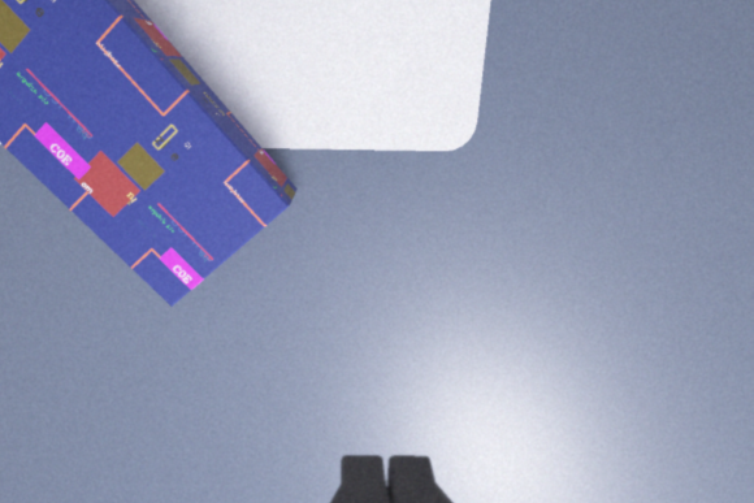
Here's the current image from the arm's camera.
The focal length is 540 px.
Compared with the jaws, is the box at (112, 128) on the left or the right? To bring the tool in line with the box, nudge it left.
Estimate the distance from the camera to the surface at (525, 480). The depth of the surface at (525, 480) is 11.1 inches.
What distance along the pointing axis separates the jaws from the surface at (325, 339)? For the fingertips to be even with the surface at (325, 339), the arm must advance 5.5 inches.
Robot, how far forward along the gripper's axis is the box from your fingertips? Looking down the gripper's axis, the fingertips are behind the box by 4.3 inches.
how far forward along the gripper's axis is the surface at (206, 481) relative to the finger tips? Depth-wise, along the approach, the surface at (206, 481) lies in front of the fingers by 5.7 inches.
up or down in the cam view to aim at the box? Going by the hand-eye camera, the hand must shift toward the box up.
